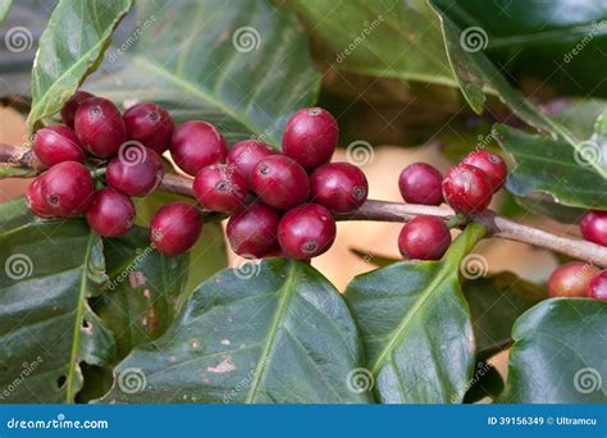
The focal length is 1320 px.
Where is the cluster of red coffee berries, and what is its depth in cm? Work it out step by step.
Location: (219, 176)
Edge pixels: (35, 153), (365, 199)
Apparent size = √((365 − 35)² + (199 − 153)²) = 333 px
True size ≈ 8.5 cm
Depth = focal length × true size / apparent size = 1320 × 8.5 / 333 = 33.7 cm
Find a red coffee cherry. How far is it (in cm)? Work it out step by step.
Location: (310, 137)
Edge pixels: (301, 164), (320, 108)
Apparent size = √((320 − 301)² + (164 − 108)²) = 59 px
True size ≈ 1.5 cm
Depth = focal length × true size / apparent size = 1320 × 1.5 / 59 = 33.6 cm
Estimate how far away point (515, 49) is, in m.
0.39
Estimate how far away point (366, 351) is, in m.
0.34
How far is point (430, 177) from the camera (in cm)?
35.5
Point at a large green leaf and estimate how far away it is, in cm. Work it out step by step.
Location: (251, 343)
Edge pixels: (115, 369), (354, 325)
Apparent size = √((354 − 115)² + (369 − 325)²) = 243 px
True size ≈ 6.1 cm
Depth = focal length × true size / apparent size = 1320 × 6.1 / 243 = 33.1 cm
